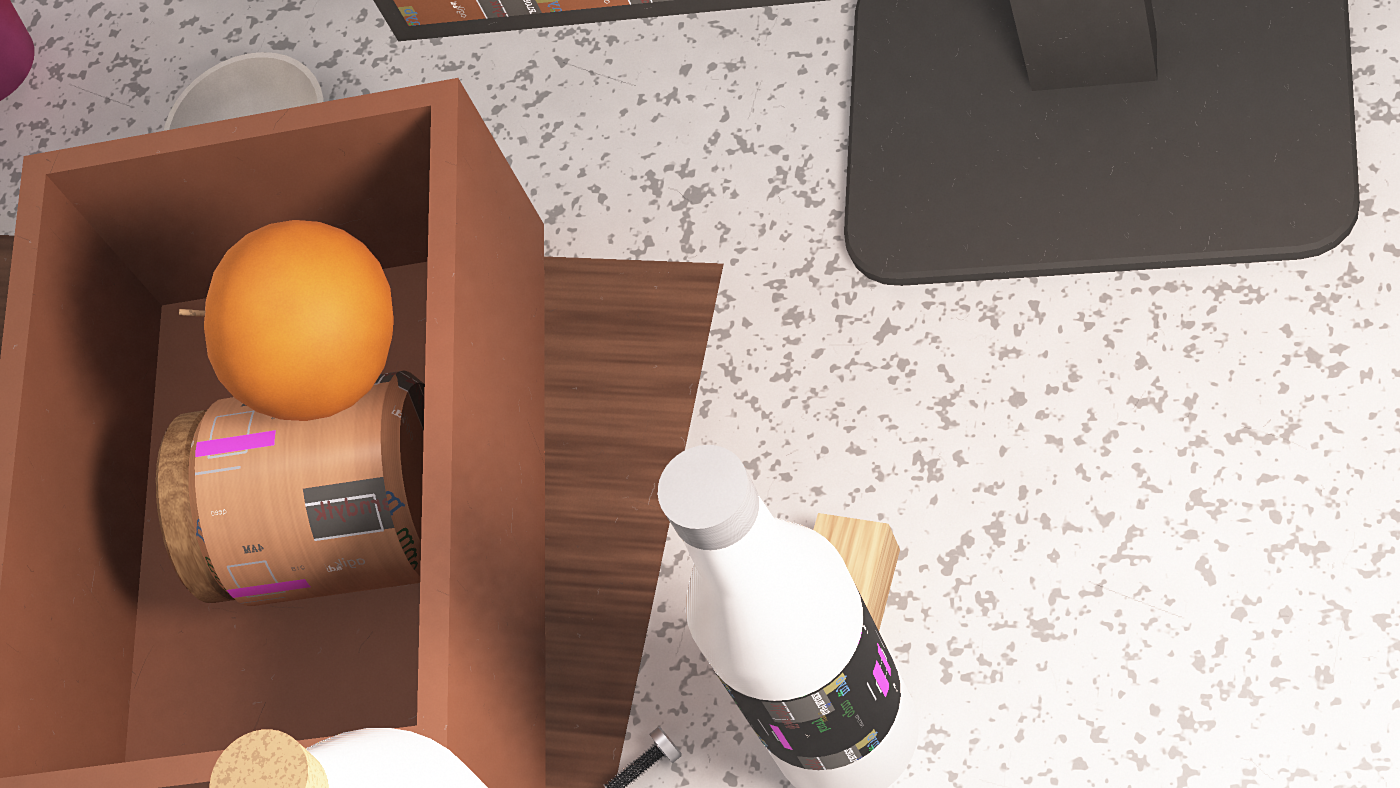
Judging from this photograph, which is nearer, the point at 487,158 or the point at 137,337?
the point at 487,158

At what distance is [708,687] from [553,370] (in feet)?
0.568

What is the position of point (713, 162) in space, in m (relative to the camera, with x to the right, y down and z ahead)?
(0.006, -0.106, 1.160)

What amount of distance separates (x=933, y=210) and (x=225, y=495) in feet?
1.076

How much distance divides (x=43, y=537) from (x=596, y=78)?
341mm

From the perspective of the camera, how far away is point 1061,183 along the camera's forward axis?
1.096m

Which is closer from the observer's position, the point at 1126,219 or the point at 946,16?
the point at 1126,219

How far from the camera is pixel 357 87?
123.3cm

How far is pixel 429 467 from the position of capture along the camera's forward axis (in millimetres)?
979

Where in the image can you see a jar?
(295,498)

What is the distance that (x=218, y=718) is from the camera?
42.79 inches

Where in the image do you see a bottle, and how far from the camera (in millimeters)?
(787, 631), 871 millimeters

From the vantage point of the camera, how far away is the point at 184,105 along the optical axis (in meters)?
1.234

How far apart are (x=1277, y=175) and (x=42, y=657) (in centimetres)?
55.1

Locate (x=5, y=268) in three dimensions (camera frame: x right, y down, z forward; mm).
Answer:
(-339, -61, 1236)

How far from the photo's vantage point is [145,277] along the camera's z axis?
1175 millimetres

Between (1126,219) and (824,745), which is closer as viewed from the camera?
(824,745)

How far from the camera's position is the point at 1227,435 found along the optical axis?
1033 mm

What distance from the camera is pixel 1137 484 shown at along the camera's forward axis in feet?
3.390
